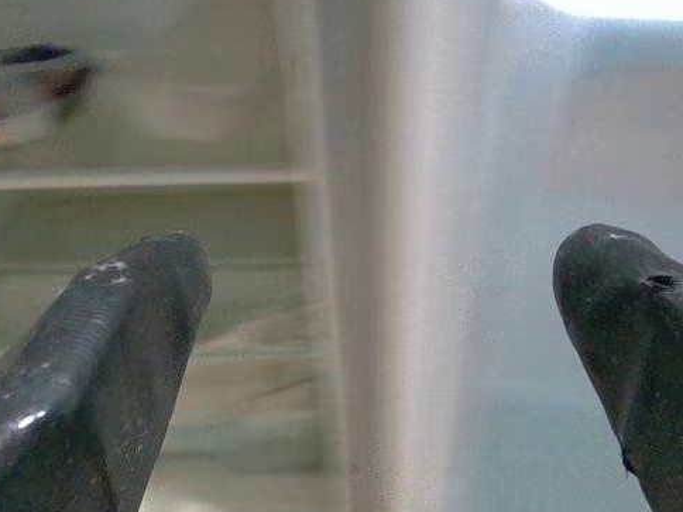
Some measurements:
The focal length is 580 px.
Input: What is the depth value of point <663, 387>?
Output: 0.073 meters
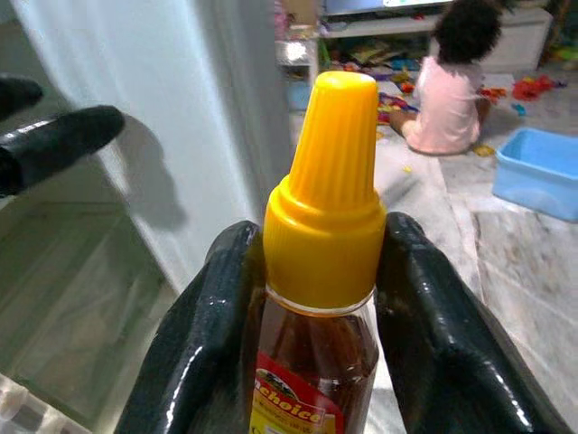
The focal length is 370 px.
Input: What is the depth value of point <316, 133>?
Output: 0.068 meters
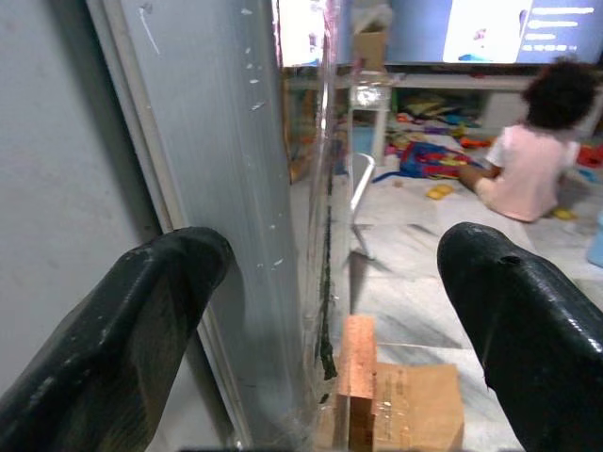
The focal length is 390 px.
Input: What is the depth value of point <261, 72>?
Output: 0.078 meters
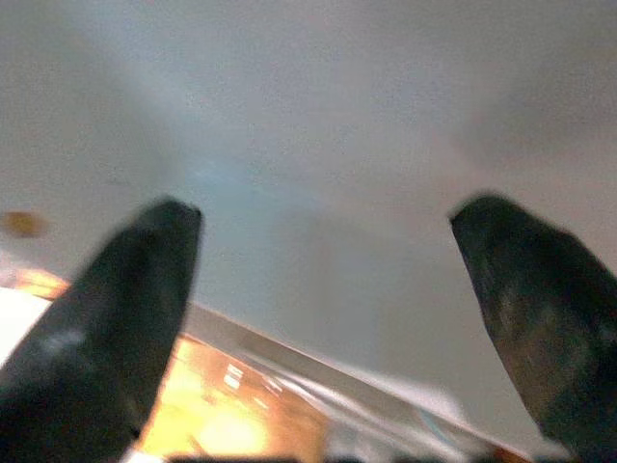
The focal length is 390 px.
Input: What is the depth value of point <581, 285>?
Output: 0.063 meters
